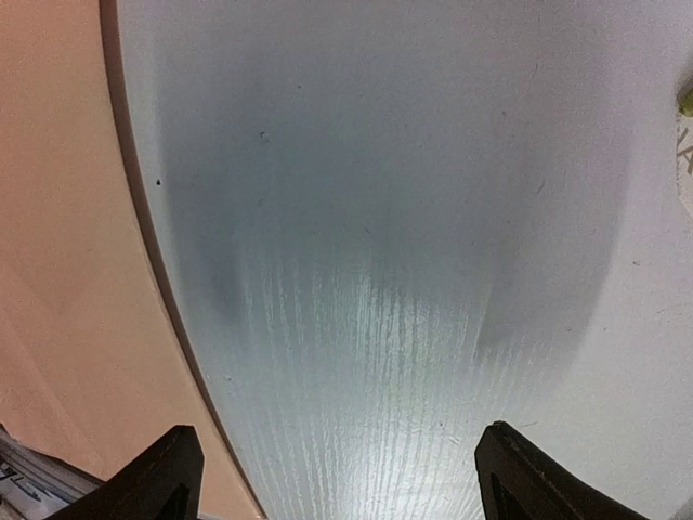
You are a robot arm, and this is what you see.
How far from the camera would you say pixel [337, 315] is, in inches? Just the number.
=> 4.5
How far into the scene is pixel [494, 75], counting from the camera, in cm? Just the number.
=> 7.9
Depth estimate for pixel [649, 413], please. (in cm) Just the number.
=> 11.5
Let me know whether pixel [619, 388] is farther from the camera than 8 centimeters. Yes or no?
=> yes
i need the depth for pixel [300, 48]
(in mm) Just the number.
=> 84
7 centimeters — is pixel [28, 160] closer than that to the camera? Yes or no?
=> no
